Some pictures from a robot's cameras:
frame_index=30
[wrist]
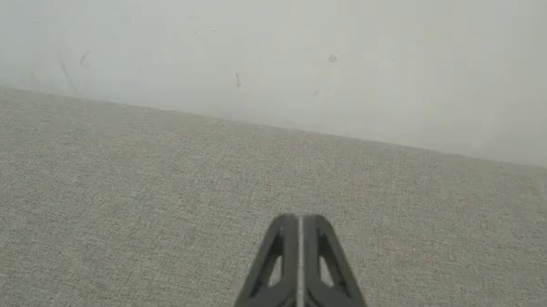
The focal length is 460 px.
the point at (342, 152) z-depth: 440 mm
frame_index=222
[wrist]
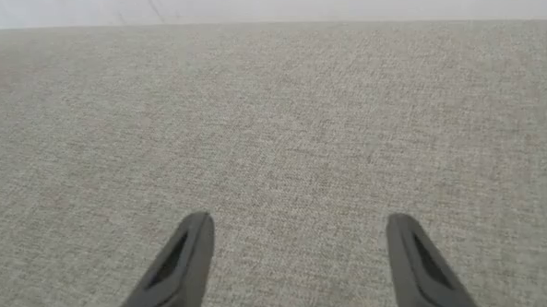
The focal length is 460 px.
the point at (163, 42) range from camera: 349 mm
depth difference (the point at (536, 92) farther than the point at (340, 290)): 68 mm
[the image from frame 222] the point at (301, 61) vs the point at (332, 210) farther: the point at (301, 61)
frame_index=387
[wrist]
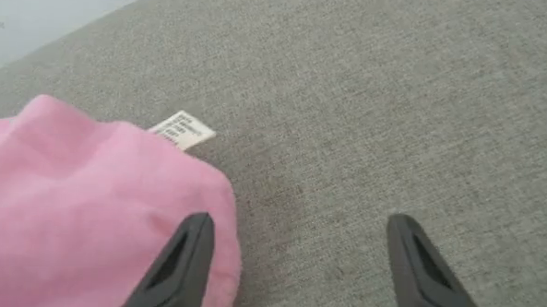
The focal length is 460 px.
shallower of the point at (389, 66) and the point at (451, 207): the point at (451, 207)
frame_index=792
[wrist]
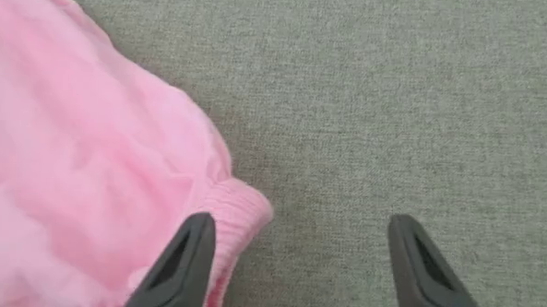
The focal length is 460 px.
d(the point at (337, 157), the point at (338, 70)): 48 mm
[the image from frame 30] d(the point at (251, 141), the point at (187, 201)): 117 mm
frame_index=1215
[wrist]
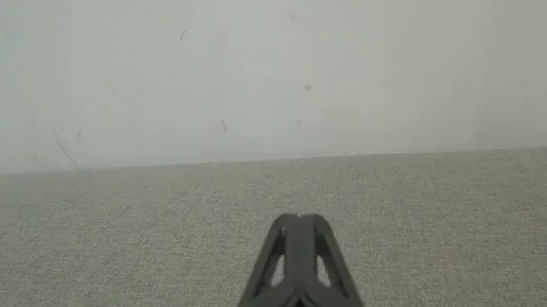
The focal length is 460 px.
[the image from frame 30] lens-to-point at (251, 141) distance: 448 mm
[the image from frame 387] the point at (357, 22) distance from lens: 236 mm
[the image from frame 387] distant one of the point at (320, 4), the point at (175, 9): the point at (175, 9)
